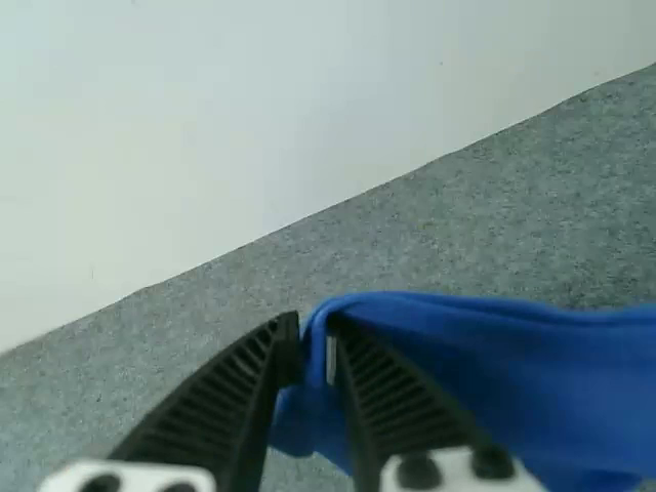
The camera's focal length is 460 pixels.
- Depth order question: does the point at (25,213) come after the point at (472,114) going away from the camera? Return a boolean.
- false
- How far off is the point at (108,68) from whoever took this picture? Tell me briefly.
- It's about 16.4 inches away.
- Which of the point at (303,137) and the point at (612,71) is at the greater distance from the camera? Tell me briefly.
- The more distant is the point at (612,71).
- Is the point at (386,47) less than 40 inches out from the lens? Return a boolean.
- true
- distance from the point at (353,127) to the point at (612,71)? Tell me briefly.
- That's roughly 14.9 inches.
